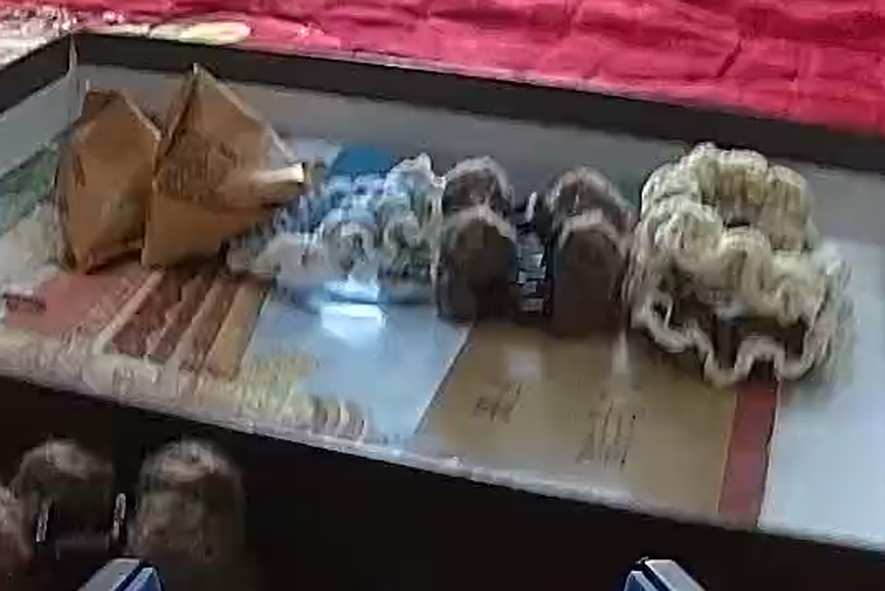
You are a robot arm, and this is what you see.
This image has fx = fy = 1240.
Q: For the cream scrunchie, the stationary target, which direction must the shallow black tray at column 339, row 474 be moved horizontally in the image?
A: right
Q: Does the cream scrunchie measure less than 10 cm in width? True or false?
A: true
